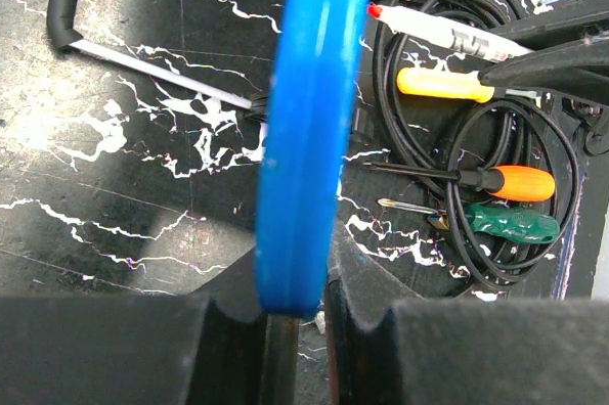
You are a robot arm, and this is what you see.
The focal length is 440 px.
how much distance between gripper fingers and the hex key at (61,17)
About 14.7 cm.
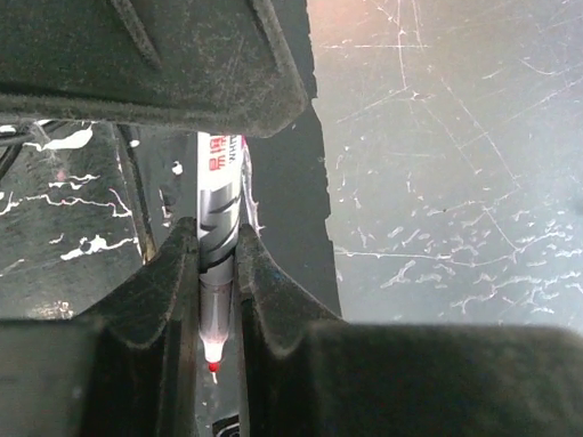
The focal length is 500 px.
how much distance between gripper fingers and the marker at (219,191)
About 4.2 cm.
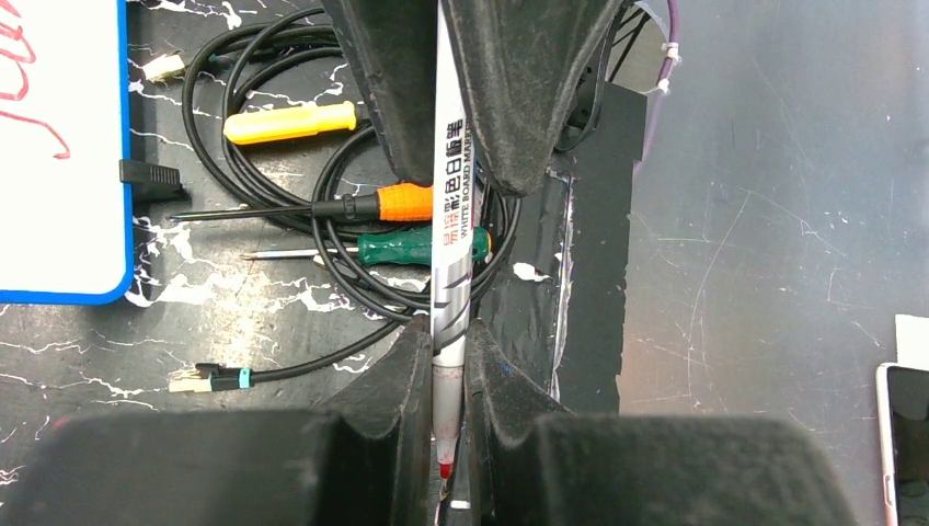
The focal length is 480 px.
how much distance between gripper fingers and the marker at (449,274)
About 3.6 cm.
